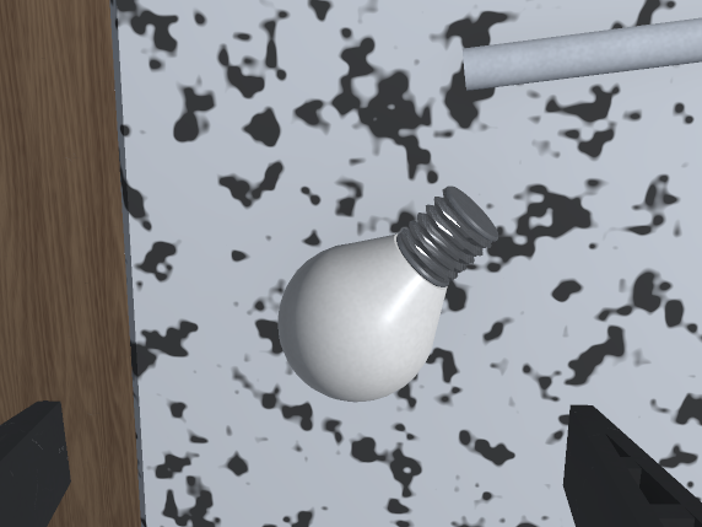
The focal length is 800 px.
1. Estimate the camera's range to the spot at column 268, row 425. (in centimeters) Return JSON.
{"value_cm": 16}
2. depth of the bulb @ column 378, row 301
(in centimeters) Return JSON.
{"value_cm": 12}
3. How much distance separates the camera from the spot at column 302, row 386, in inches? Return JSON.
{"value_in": 6}
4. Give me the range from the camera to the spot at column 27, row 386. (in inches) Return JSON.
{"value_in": 48}
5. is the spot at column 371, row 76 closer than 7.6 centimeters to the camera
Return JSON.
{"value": false}
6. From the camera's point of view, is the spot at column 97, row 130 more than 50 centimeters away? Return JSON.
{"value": true}
